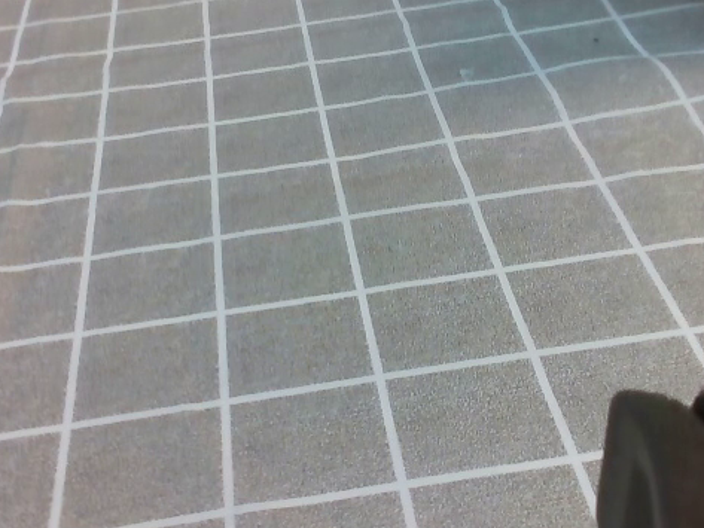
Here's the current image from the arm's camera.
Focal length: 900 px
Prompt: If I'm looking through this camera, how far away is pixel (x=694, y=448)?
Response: roughly 0.09 meters

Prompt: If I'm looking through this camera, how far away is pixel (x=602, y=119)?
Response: roughly 0.37 meters

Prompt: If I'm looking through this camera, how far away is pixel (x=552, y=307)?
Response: roughly 0.30 meters

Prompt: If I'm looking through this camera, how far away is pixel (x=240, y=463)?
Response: roughly 0.26 meters

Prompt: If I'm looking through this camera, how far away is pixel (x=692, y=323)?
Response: roughly 0.29 meters

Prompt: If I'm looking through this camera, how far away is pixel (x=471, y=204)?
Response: roughly 0.34 meters

